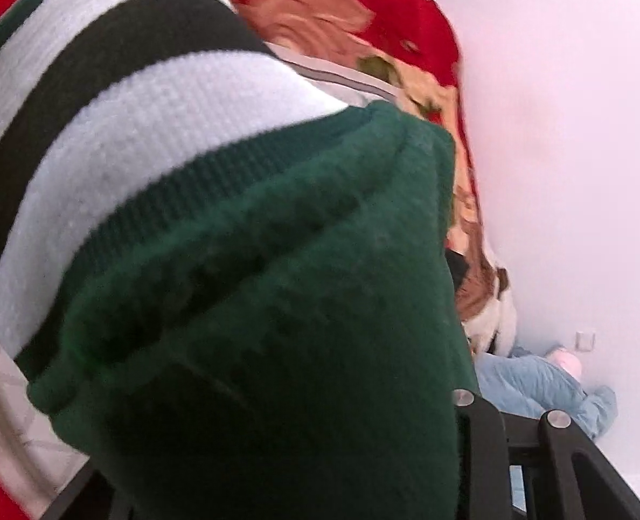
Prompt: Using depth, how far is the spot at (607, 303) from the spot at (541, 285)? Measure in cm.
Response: 30.8 cm

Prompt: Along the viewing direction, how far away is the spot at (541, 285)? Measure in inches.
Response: 43.1 in

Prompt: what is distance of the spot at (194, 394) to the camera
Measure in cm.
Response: 7.0 cm

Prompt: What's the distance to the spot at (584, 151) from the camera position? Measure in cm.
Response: 85.1 cm

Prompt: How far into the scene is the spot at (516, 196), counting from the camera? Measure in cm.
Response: 106.0 cm

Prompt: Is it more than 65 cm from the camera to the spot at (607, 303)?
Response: yes

